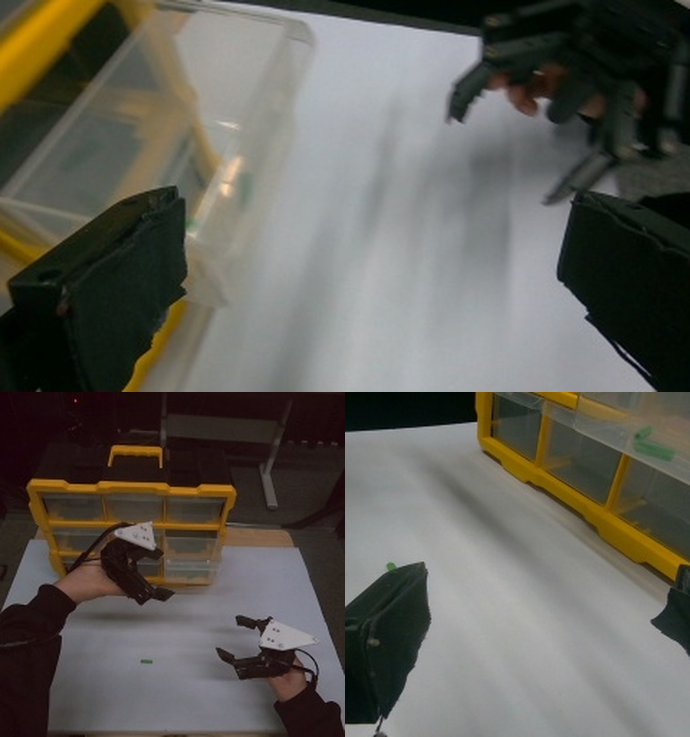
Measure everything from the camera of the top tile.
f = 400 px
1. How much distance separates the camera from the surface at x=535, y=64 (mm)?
Approximately 258 mm
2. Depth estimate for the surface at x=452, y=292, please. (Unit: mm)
Approximately 317 mm
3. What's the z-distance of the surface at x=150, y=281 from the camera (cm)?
Approximately 7.4 cm
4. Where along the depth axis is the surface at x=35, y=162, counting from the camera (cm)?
Approximately 14.0 cm
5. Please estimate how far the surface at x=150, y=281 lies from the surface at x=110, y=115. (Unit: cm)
Approximately 13.2 cm
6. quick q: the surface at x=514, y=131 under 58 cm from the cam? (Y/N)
Y
